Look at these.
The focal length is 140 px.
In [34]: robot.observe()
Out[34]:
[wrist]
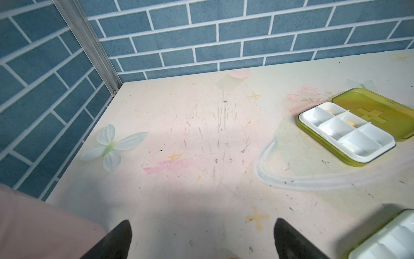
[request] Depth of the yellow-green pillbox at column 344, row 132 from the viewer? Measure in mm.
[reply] about 201 mm
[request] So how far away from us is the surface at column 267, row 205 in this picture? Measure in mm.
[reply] about 168 mm
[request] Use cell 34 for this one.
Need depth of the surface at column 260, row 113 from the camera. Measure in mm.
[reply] about 261 mm
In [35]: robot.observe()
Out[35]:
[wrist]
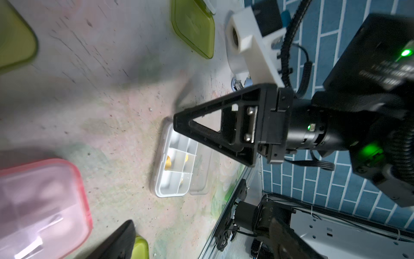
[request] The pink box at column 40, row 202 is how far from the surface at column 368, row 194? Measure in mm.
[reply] about 802 mm
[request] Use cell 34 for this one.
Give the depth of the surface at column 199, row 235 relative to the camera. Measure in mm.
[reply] about 158 mm
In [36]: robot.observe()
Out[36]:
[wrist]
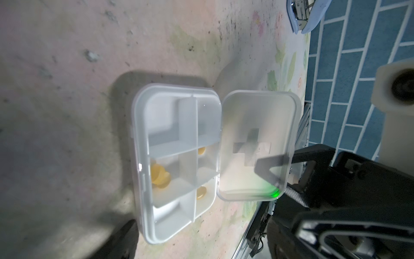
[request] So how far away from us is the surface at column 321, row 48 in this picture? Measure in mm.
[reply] about 358 mm
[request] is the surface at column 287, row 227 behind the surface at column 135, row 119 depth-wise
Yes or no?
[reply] yes
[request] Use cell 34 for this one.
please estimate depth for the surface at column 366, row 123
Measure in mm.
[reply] about 196 mm
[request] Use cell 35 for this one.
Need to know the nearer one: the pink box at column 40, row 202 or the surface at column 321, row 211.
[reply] the pink box at column 40, row 202
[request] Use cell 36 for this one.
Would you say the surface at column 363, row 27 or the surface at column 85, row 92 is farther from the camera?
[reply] the surface at column 363, row 27
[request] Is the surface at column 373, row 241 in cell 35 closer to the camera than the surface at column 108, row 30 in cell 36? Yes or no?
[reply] no
